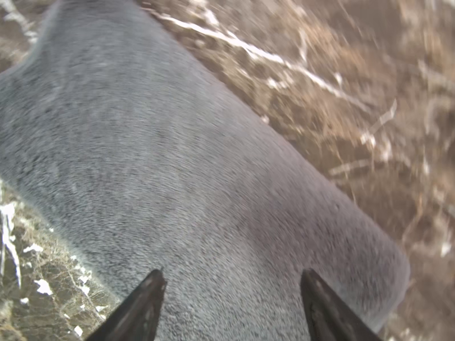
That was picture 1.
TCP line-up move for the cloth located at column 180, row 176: 4.5 cm left / 0.1 cm up.
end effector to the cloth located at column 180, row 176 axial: 9.8 cm.
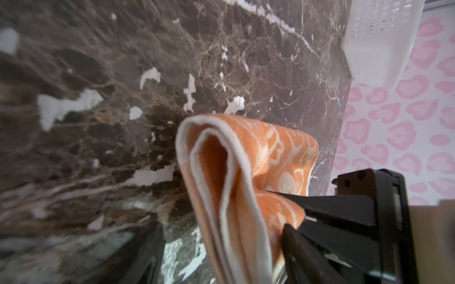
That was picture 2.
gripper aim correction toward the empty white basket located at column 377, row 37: 29.3 cm right / 11.8 cm up.
